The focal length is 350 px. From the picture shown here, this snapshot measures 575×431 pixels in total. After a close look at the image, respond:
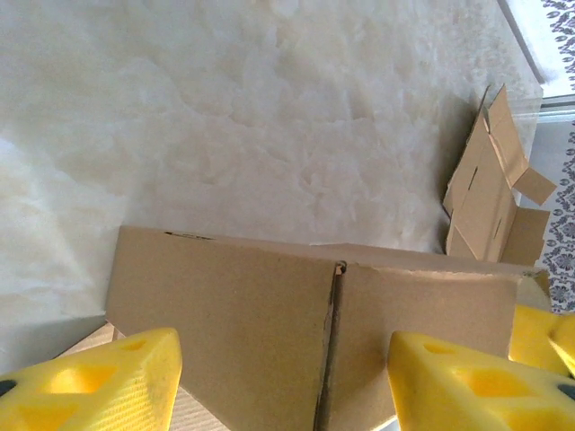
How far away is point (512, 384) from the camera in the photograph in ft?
0.220

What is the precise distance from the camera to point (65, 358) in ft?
0.238

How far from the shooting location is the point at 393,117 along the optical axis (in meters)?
0.344

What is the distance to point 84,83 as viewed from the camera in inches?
6.77

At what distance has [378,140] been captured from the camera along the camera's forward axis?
1.093ft

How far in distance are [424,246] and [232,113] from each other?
0.296 meters

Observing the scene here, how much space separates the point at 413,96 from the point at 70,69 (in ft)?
1.027

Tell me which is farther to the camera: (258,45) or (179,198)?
(258,45)

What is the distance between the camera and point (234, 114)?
0.751ft

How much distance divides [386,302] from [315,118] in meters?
0.208

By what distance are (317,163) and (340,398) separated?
218mm

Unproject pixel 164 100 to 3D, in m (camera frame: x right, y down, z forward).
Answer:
(-0.066, -0.067, 0.198)

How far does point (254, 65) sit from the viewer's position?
0.767 feet

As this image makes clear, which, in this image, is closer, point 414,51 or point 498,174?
point 414,51

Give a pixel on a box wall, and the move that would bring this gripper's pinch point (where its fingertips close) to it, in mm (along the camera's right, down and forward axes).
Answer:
(234, 323), offset (-16, -1, 17)

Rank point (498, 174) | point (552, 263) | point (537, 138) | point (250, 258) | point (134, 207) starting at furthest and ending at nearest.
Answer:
point (537, 138)
point (552, 263)
point (498, 174)
point (134, 207)
point (250, 258)

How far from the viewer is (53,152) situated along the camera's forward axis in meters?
0.167

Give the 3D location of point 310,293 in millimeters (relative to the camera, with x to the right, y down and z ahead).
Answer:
(7, 19, 88)
